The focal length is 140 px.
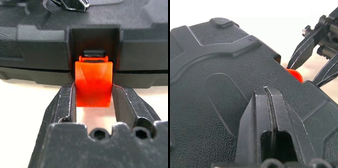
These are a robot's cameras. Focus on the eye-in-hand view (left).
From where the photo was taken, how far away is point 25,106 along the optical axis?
0.137 metres

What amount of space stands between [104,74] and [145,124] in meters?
0.048

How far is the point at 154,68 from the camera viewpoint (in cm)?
11.0

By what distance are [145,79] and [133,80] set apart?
1.0 centimetres

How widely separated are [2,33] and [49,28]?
37mm

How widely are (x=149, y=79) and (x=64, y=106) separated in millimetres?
85

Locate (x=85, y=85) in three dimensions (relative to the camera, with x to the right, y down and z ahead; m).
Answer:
(0.001, 0.001, 0.103)

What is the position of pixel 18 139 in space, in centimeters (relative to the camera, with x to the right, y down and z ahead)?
(-5.5, 4.7, 11.6)

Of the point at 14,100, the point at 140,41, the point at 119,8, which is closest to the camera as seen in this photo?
the point at 140,41

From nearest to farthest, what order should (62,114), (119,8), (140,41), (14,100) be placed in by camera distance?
(62,114), (140,41), (119,8), (14,100)

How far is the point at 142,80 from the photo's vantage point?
121mm

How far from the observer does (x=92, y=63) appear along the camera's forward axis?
0.100m

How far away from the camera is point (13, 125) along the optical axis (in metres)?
0.125

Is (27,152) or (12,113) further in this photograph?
(12,113)

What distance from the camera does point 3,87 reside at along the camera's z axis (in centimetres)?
15.3

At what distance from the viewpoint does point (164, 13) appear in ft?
0.341

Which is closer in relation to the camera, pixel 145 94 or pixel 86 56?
pixel 86 56

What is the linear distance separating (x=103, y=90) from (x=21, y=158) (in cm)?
8.3

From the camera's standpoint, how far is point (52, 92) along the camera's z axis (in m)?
0.145

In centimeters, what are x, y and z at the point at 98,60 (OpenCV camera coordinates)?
(1.1, -1.7, 10.4)

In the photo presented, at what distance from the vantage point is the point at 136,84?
125 mm

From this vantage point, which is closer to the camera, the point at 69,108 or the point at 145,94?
the point at 69,108

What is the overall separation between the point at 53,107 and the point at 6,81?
0.372 feet
